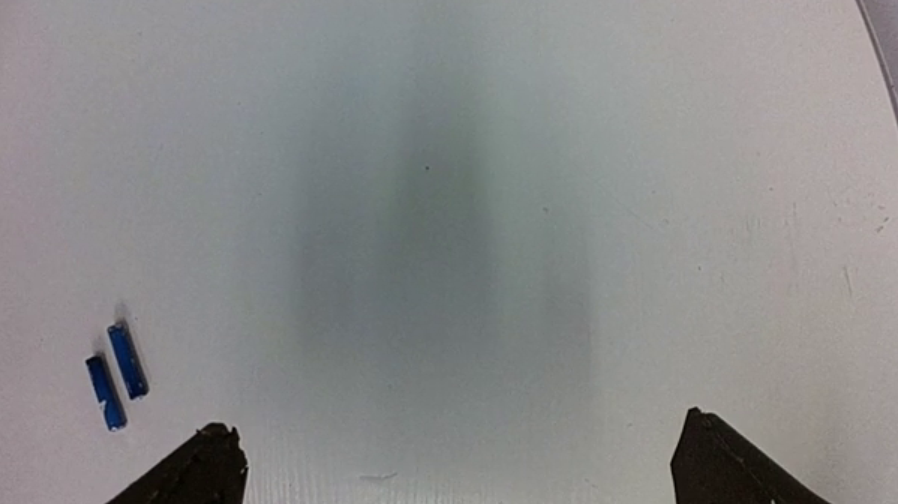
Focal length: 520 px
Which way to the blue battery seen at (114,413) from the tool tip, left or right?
Hmm, left.

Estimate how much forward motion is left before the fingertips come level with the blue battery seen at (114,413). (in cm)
Roughly 8.7 cm ahead of the tips.

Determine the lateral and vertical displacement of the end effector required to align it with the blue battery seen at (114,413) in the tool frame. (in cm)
It's 18.9 cm to the left and 11.7 cm down.

